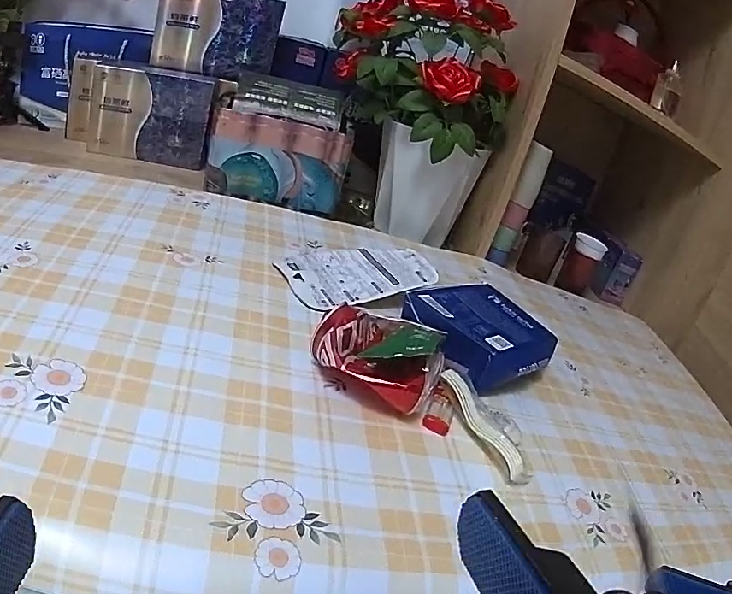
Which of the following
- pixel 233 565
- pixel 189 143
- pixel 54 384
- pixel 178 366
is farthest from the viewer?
pixel 189 143

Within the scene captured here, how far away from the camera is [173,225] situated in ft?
1.915

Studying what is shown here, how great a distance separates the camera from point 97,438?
28.4cm

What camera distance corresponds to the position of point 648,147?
1.010 m

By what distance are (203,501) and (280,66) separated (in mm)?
825

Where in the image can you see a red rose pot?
(426,145)

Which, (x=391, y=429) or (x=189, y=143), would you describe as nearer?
(x=391, y=429)

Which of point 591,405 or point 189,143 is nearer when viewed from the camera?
point 591,405

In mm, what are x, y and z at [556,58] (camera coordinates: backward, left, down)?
(-690, -297, -350)

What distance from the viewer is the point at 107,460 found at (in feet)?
0.899

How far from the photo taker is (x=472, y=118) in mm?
734

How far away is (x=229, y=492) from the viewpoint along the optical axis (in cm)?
29.1

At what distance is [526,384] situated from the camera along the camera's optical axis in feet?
1.774

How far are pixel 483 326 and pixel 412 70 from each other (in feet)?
1.231

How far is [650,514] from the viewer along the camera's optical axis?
42.0cm

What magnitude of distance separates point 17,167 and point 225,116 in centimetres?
30.7

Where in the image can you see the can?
(370, 359)

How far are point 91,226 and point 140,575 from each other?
0.411m

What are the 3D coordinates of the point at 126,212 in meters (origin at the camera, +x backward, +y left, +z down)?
(-0.578, 0.281, -0.106)
